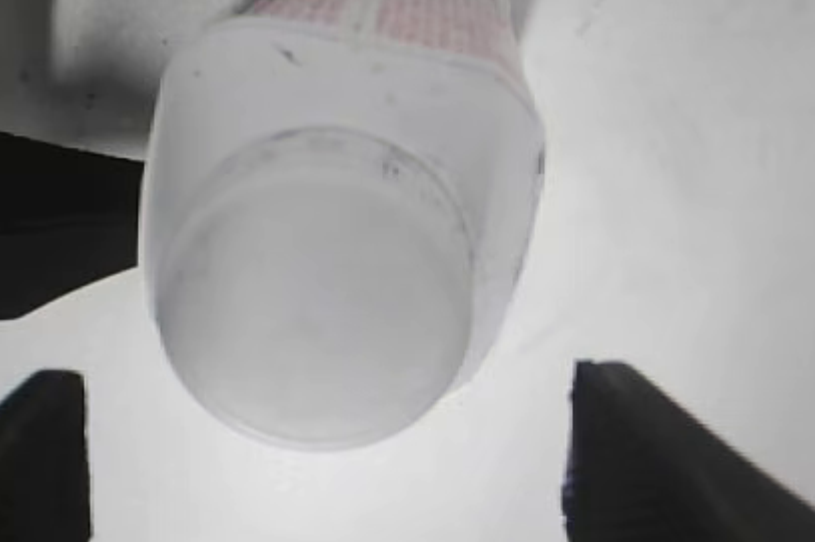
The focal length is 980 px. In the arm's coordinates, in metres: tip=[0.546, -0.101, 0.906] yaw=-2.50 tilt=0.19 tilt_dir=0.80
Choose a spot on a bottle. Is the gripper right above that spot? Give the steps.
Bottle: pixel (497, 151)
Spot straight below the gripper: (332, 430)
Offset right in the picture ~ 0.018 m
Offset up in the picture ~ 0.028 m
Picture right, in the arm's axes = (cos(yaw), sin(yaw)) = (cos(-2.50), sin(-2.50)) = (-0.801, -0.598)
Picture up, in the arm's axes = (-sin(yaw), cos(yaw)) = (0.598, -0.801)
Move = offset right * picture right + offset up * picture up = 0.018 * (-0.801, -0.598) + 0.028 * (0.598, -0.801) = (0.002, -0.033) m
New position = tip + move = (0.546, -0.101) + (0.002, -0.033) = (0.548, -0.134) m
Distance to move = sqrt(0.002**2 + (-0.033)**2) = 0.033 m
Lined up (within 0.02 m)? 0.033 >= 0.02, so no
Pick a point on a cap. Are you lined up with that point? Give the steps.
Cap: pixel (309, 289)
Spot straight below the gripper: (332, 430)
Offset right in the picture ~ -0.003 m
Offset up in the picture ~ 0.020 m
Picture right, in the arm's axes = (cos(yaw), sin(yaw)) = (cos(-2.50), sin(-2.50)) = (-0.801, -0.598)
Picture up, in the arm's axes = (-sin(yaw), cos(yaw)) = (0.598, -0.801)
Move = offset right * picture right + offset up * picture up = -0.003 * (-0.801, -0.598) + 0.020 * (0.598, -0.801) = (0.014, -0.014) m
New position = tip + move = (0.546, -0.101) + (0.014, -0.014) = (0.560, -0.115) m
Distance to move = sqrt(0.014**2 + (-0.014)**2) = 0.01980 m
Lined up (within 0.02 m)? 0.01980 < 0.02, so yes
